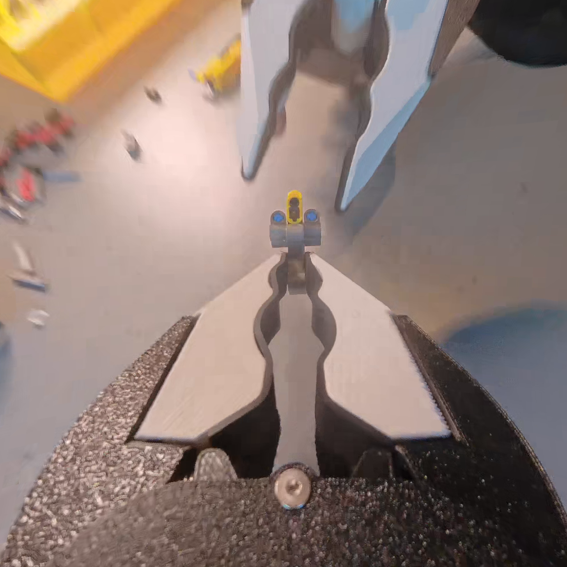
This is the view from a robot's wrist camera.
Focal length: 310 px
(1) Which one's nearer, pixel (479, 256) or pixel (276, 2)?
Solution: pixel (276, 2)
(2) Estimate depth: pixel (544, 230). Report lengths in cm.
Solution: 18.2 cm
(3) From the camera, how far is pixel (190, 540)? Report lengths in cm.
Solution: 4.6 cm
